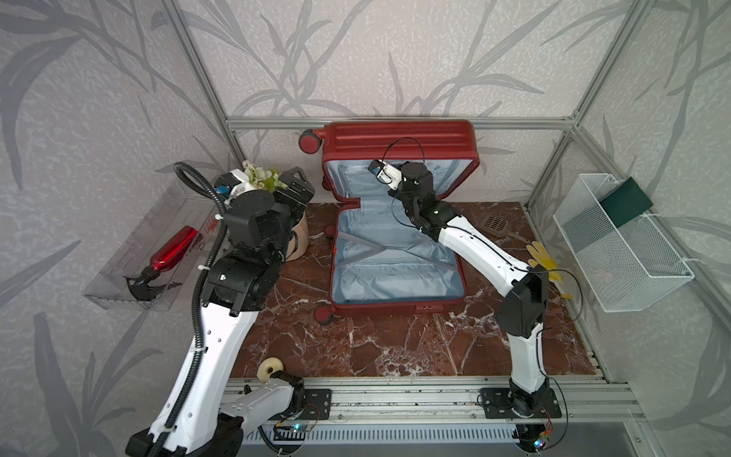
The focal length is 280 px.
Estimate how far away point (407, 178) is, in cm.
60.0
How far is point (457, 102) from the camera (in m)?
0.93
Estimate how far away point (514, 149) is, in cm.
107.6
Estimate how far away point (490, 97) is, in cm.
92.1
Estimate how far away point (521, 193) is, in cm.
123.7
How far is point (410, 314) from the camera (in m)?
0.91
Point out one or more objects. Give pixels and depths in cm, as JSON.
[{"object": "red hard-shell suitcase", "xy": [380, 254], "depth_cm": 95.3}, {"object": "dark green card", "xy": [624, 203], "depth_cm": 74.4}, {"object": "beige flower pot", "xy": [298, 240], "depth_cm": 54.1}, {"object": "yellow rubber glove", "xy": [542, 258], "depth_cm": 105.4}]
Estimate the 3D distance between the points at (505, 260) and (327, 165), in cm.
51.4
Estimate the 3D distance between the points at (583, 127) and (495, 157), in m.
0.29
